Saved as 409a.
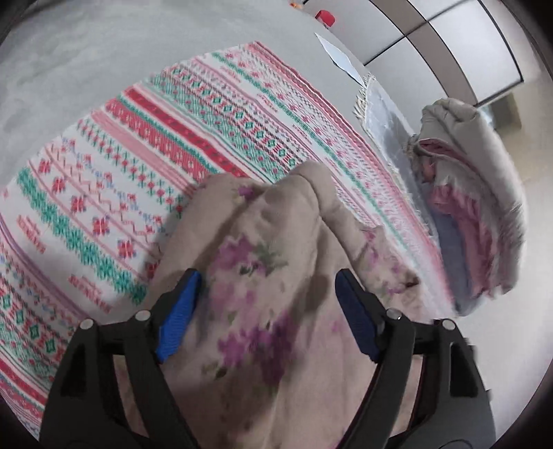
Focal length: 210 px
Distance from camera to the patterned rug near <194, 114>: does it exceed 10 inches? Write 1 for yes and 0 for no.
0
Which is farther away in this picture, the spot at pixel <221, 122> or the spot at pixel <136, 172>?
The spot at pixel <221, 122>
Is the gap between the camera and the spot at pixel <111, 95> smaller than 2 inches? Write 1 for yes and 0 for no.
0
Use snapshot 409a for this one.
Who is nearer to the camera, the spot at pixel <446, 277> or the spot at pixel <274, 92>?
The spot at pixel <274, 92>
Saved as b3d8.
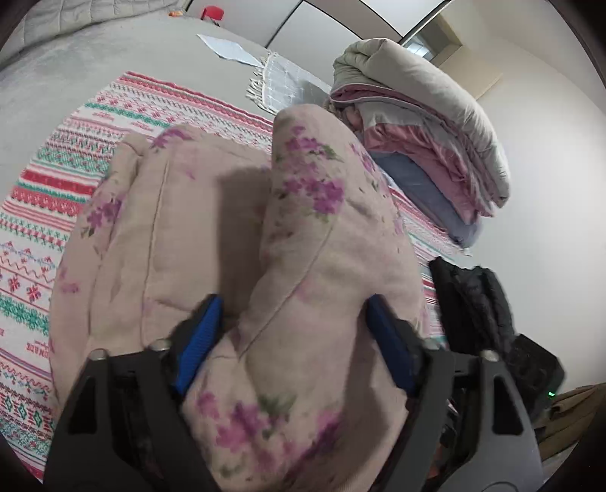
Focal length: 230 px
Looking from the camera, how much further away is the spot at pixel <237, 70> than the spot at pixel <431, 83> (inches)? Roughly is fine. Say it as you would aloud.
Four inches
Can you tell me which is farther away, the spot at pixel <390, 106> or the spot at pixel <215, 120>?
The spot at pixel <390, 106>
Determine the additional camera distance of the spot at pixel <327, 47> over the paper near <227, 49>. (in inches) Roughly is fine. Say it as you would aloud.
Thirty-one inches
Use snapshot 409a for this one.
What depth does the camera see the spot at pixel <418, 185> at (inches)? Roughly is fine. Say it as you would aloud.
Twenty-two inches
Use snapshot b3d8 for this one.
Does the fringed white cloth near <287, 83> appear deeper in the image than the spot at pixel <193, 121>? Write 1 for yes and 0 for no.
1
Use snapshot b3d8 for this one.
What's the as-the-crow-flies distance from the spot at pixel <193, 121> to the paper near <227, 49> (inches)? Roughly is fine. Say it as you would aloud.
Twenty-four inches
